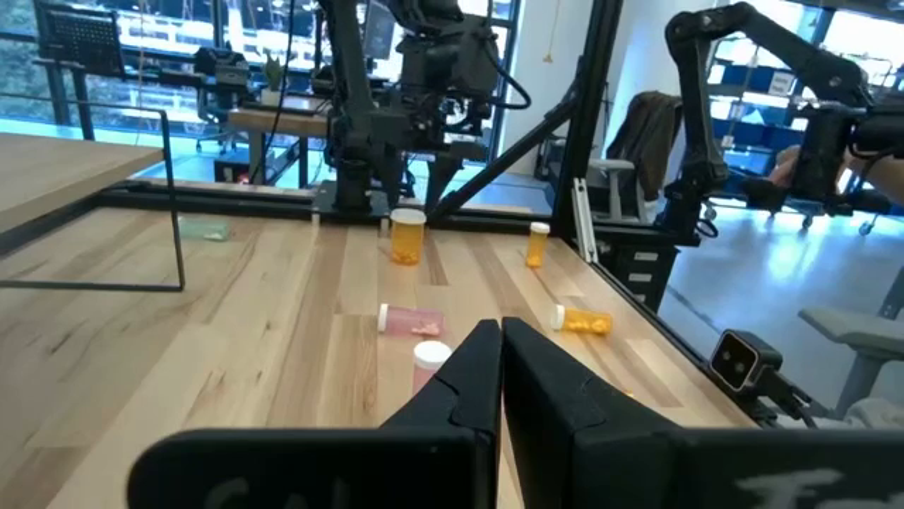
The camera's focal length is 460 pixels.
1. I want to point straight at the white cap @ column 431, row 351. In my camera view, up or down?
Down.
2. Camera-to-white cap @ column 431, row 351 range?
322 mm.
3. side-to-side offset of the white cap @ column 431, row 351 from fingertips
Left 29 mm.
